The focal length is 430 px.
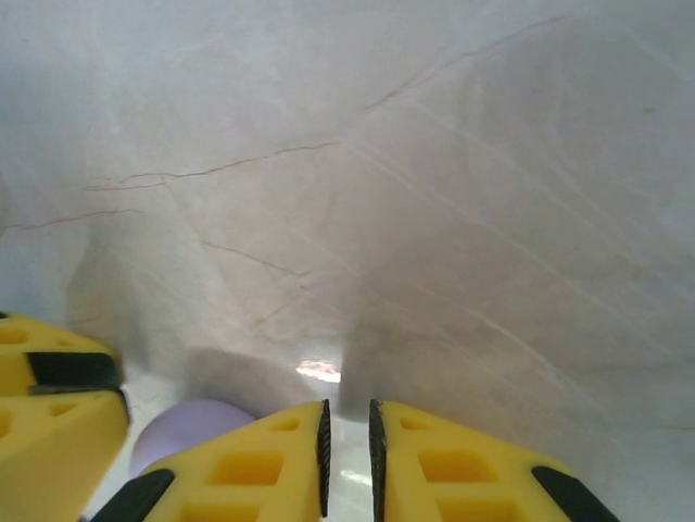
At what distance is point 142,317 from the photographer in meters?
0.117

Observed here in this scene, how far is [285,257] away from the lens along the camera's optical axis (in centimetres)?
9.0

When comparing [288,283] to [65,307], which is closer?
[288,283]

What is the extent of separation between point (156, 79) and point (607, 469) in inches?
4.57

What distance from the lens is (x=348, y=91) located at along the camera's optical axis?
0.074m

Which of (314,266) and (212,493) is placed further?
(314,266)

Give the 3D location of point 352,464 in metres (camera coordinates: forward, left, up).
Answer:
(0.101, -0.002, -0.048)

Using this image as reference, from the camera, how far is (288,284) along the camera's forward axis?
0.303 feet

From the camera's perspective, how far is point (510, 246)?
70 millimetres

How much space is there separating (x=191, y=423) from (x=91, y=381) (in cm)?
4.3

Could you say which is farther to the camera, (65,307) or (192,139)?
(65,307)

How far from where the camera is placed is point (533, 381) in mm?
76

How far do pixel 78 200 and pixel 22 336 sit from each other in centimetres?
4.5

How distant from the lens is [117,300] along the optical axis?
0.393ft

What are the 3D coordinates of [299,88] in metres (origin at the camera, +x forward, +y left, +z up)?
(0.077, 0.008, 0.032)

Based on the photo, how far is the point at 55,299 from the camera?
133mm

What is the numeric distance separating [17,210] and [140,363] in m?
0.060

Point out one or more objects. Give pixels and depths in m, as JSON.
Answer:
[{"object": "case", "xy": [187, 426], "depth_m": 0.100}]
